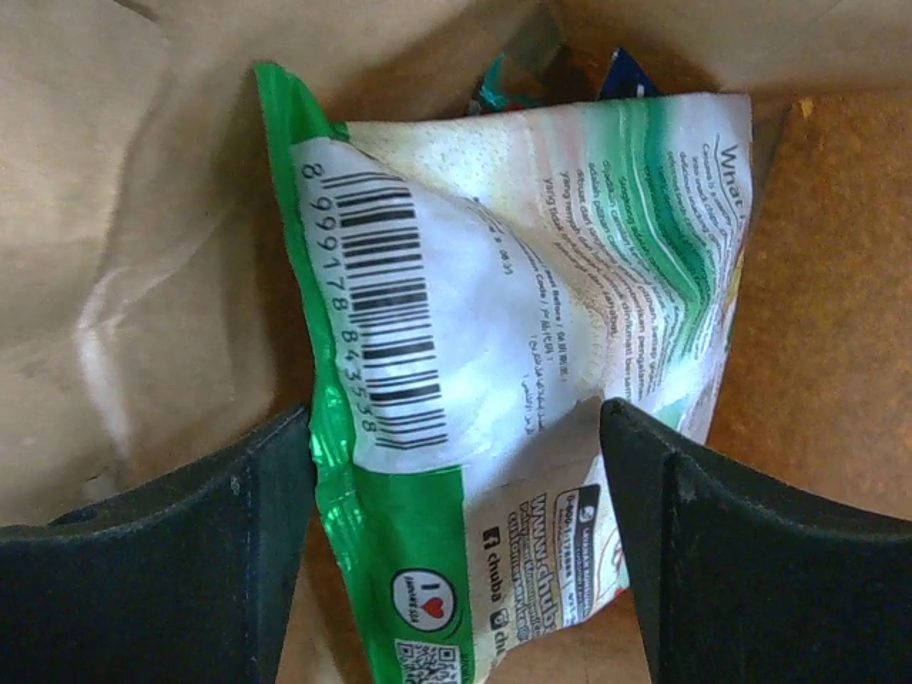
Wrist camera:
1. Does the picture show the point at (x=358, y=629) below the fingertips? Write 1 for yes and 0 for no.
1
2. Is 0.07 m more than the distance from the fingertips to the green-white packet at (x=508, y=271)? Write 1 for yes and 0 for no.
1
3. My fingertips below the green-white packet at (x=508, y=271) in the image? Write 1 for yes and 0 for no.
1
